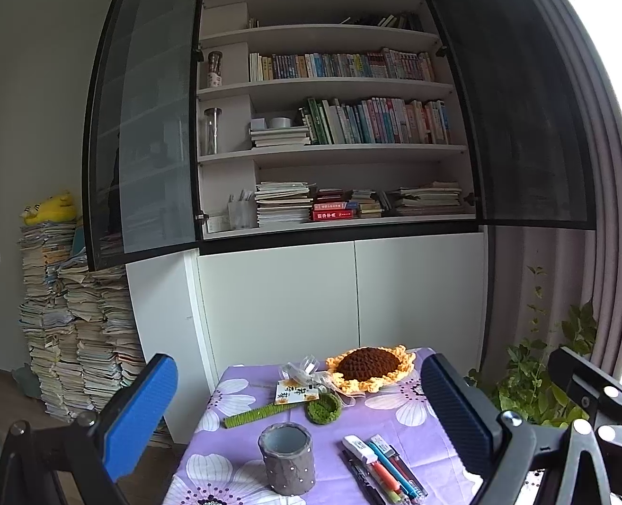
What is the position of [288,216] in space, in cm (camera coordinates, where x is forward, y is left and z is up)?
(98.3, 7.8, 12.4)

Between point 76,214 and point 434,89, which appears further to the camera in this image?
point 76,214

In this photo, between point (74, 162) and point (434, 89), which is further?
point (74, 162)

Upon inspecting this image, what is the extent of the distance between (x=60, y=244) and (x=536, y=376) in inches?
75.21

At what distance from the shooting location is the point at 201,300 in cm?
92.7

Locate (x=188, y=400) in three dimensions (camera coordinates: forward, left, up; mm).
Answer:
(893, 448, -537)

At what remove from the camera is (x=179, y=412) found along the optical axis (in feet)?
2.94

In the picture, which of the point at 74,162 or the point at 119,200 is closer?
the point at 119,200

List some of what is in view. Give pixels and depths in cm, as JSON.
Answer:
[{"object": "grey pen cup", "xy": [287, 458], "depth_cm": 29.5}, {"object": "bookshelf cabinet", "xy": [330, 153], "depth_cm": 102.1}, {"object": "green stick", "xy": [253, 414], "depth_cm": 50.3}, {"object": "crocheted sunflower", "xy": [370, 366], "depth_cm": 56.8}, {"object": "small card", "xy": [296, 392], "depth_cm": 55.7}]

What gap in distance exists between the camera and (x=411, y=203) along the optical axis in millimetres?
1081

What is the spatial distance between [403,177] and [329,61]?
617 mm

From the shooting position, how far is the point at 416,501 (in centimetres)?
26.5

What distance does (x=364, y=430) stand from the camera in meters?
0.45

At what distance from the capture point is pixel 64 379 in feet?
3.12

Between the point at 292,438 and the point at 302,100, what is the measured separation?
1144 mm

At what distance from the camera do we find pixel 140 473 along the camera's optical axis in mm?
781

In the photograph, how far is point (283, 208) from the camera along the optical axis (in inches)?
38.58

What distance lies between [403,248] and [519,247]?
1.496ft
